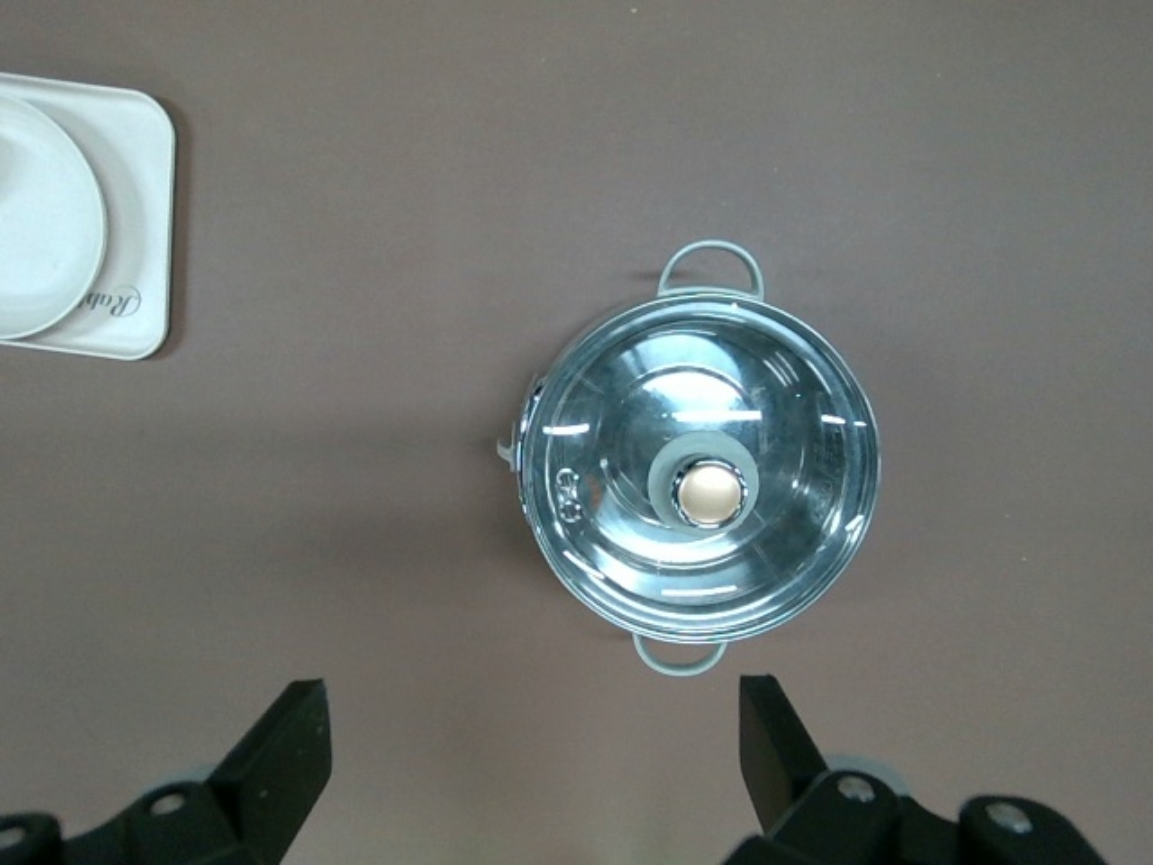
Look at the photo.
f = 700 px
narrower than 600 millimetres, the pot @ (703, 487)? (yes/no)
Yes

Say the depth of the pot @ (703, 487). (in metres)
~0.423 metres

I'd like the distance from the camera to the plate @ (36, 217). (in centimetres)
~58.7 centimetres

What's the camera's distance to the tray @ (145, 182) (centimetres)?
~58.2 centimetres

